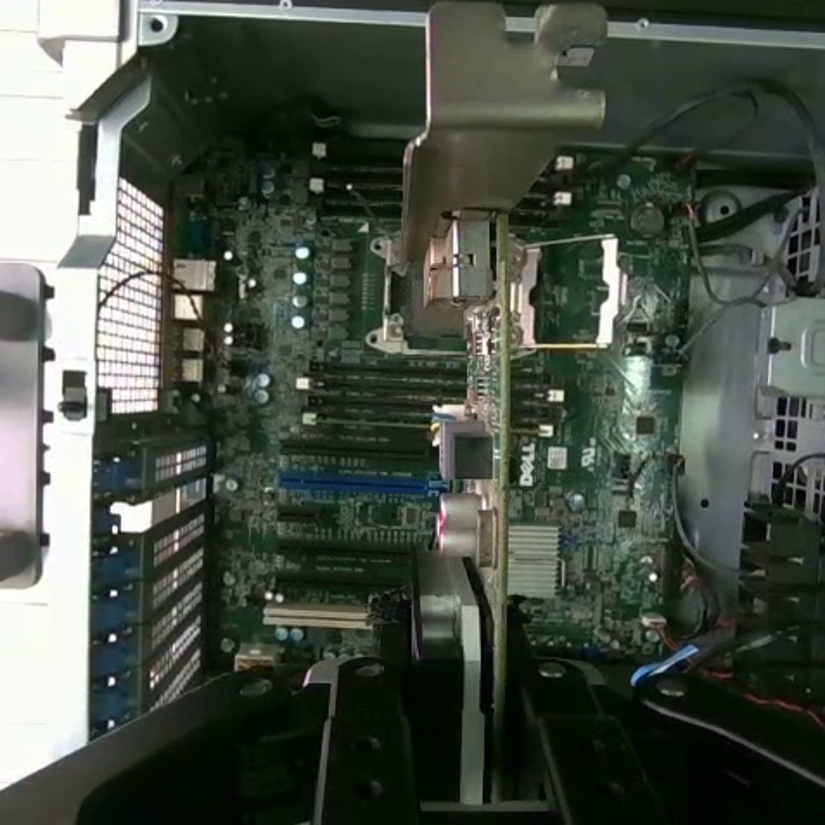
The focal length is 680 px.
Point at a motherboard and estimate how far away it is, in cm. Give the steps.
Pixel: (313, 348)
Endpoints: (205, 405), (681, 393)
Span in pixels = sqrt((681 - 205)^2 + (405 - 393)^2) = 476 px
Real span ≈ 29.0 cm
Distance from the camera = focal length * real span / span in pixels = 680 * 29.0 / 476 = 41.4 cm
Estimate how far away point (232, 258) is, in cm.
40.8
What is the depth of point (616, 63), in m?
0.295
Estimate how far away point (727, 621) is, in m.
0.418
